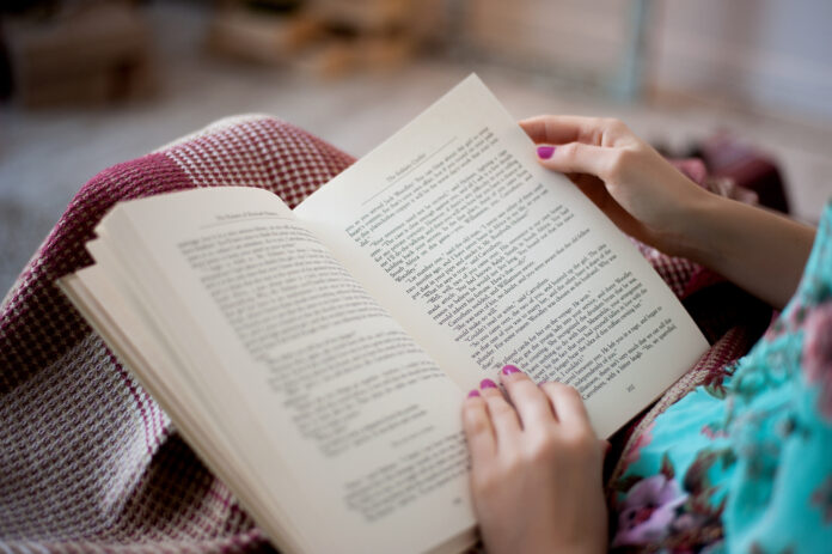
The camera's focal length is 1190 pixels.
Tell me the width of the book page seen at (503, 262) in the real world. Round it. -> 11 cm
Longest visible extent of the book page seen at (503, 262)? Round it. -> 19 cm
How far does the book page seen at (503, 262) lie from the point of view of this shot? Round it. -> 58 cm
